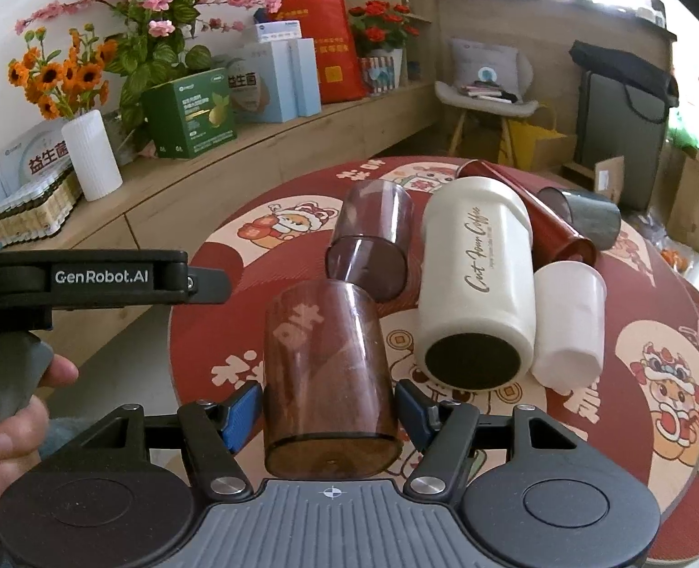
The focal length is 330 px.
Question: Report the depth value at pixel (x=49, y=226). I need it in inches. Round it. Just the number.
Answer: 18

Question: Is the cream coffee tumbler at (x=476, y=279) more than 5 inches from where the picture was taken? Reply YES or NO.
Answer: YES

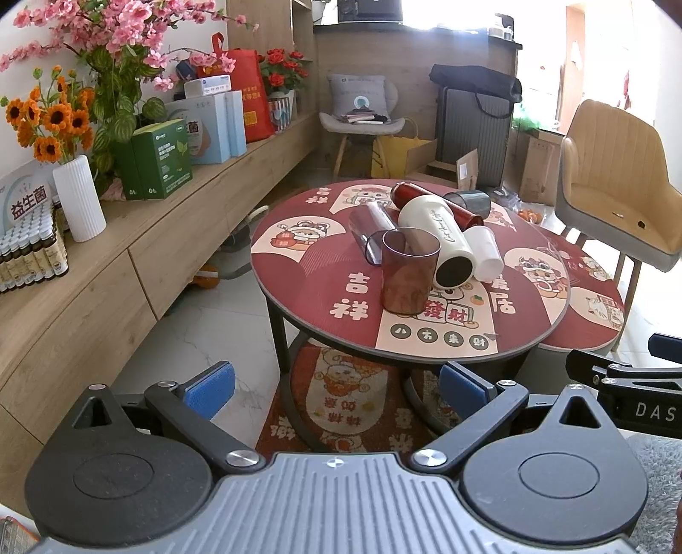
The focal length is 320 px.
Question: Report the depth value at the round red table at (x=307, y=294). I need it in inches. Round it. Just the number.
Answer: 16

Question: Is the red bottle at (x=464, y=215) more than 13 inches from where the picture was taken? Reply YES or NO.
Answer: YES

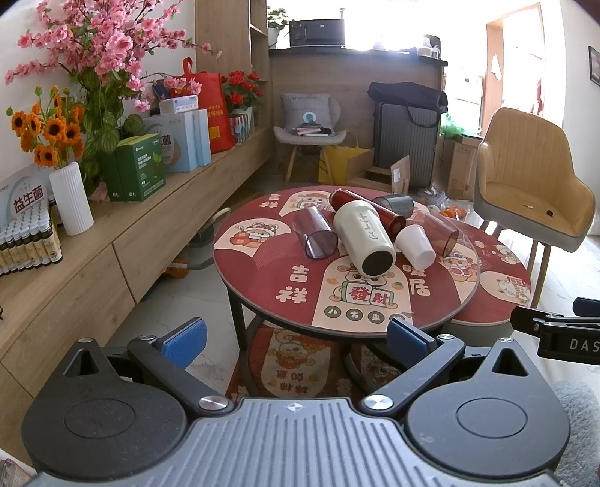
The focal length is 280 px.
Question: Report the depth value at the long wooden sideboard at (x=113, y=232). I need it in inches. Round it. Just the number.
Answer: 24

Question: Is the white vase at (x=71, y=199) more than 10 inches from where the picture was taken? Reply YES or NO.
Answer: YES

